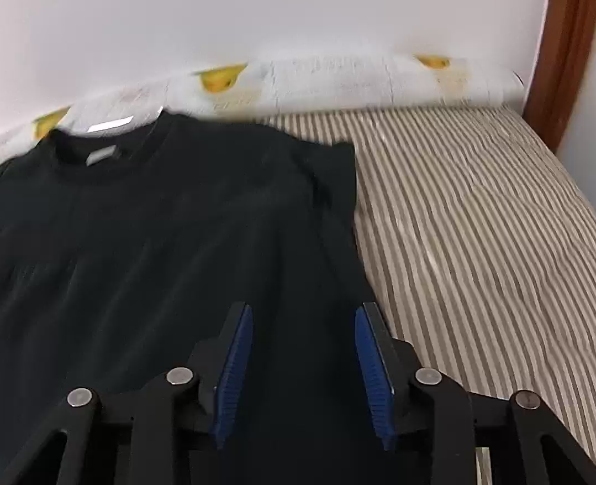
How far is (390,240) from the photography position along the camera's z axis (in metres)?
0.248

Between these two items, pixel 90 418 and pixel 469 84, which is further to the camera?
pixel 469 84

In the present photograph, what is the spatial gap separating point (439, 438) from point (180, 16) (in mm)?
417

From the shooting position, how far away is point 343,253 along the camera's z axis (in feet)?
0.726

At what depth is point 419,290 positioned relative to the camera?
0.219m

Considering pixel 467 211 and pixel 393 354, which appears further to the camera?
pixel 467 211

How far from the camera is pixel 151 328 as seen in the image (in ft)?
0.623

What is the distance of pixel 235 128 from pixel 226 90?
6.7 cm

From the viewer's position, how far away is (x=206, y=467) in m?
0.142

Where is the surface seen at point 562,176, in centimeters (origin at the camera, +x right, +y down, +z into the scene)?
(28.8, -6.6, 28.4)

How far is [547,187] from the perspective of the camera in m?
0.274

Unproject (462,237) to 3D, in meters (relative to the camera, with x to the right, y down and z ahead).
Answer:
(0.128, -0.002, 0.245)

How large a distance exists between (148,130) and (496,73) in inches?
16.81

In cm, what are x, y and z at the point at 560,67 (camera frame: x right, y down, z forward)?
(37.0, -23.7, 32.4)

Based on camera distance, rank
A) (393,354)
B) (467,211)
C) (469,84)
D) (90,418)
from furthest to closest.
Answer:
(469,84)
(467,211)
(393,354)
(90,418)

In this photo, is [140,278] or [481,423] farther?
[140,278]

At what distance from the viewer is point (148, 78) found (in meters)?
0.358

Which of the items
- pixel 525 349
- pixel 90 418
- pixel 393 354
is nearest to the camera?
pixel 90 418

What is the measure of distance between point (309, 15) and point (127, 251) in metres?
0.309

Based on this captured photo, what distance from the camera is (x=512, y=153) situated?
0.306 metres

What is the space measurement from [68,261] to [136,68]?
0.840 feet

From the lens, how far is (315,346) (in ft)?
0.602

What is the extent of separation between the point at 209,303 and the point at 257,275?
3.5 cm
